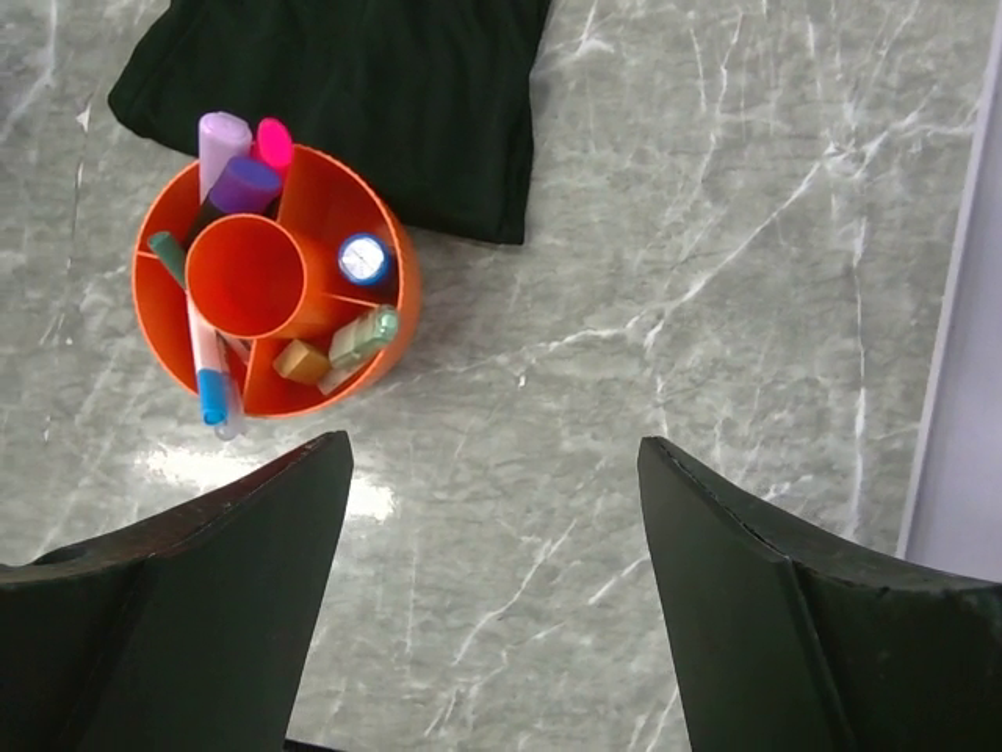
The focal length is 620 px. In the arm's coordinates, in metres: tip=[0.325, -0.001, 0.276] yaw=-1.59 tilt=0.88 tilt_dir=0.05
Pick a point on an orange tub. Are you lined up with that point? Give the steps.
Orange tub: at (279, 290)
Spot straight below the gripper: (545, 399)
Offset right in the picture ≈ -0.150 m
Offset up in the picture ≈ 0.067 m
Picture right, in the arm's axes = (cos(yaw), sin(yaw)) = (cos(-1.59), sin(-1.59)) = (-0.019, -1.000)
Picture up, in the arm's axes = (-sin(yaw), cos(yaw)) = (1.000, -0.019)
Move = offset right × picture right + offset up × picture up = -0.150 × (-0.019, -1.000) + 0.067 × (1.000, -0.019) = (0.070, 0.149) m
Target = tip + move = (0.325, -0.001) + (0.070, 0.149) = (0.395, 0.148) m
Length of the move = √(0.070² + 0.149²) = 0.165 m
Lined up (within 0.02 m)? 0.165 ≥ 0.02, so no
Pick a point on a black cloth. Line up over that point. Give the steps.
Black cloth: at (409, 90)
Spot straight below the gripper: (545, 399)
Offset right in the picture ≈ -0.085 m
Offset up in the picture ≈ 0.198 m
Picture right, in the arm's axes = (cos(yaw), sin(yaw)) = (cos(-1.59), sin(-1.59)) = (-0.019, -1.000)
Picture up, in the arm's axes = (-sin(yaw), cos(yaw)) = (1.000, -0.019)
Move = offset right × picture right + offset up × picture up = -0.085 × (-0.019, -1.000) + 0.198 × (1.000, -0.019) = (0.200, 0.081) m
Target = tip + move = (0.325, -0.001) + (0.200, 0.081) = (0.525, 0.080) m
Length of the move = √(0.200² + 0.081²) = 0.216 m
Already lined up (within 0.02 m)? 0.216 ≥ 0.02, so no
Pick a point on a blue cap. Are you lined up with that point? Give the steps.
Blue cap: at (248, 184)
Spot straight below the gripper: (545, 399)
Offset right in the picture ≈ -0.137 m
Offset up in the picture ≈ 0.110 m
Picture right, in the arm's axes = (cos(yaw), sin(yaw)) = (cos(-1.59), sin(-1.59)) = (-0.019, -1.000)
Picture up, in the arm's axes = (-sin(yaw), cos(yaw)) = (1.000, -0.019)
Move = offset right × picture right + offset up × picture up = -0.137 × (-0.019, -1.000) + 0.110 × (1.000, -0.019) = (0.113, 0.135) m
Target = tip + move = (0.325, -0.001) + (0.113, 0.135) = (0.438, 0.134) m
Length of the move = √(0.113² + 0.135²) = 0.176 m
Lined up (within 0.02 m)? 0.176 ≥ 0.02, so no
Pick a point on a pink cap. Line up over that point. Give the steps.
Pink cap: at (273, 144)
Spot straight below the gripper: (545, 399)
Offset right in the picture ≈ -0.129 m
Offset up in the picture ≈ 0.132 m
Picture right, in the arm's axes = (cos(yaw), sin(yaw)) = (cos(-1.59), sin(-1.59)) = (-0.019, -1.000)
Picture up, in the arm's axes = (-sin(yaw), cos(yaw)) = (1.000, -0.019)
Move = offset right × picture right + offset up × picture up = -0.129 × (-0.019, -1.000) + 0.132 × (1.000, -0.019) = (0.134, 0.126) m
Target = tip + move = (0.325, -0.001) + (0.134, 0.126) = (0.459, 0.125) m
Length of the move = √(0.134² + 0.126²) = 0.184 m
Already lined up (within 0.02 m)? 0.184 ≥ 0.02, so no
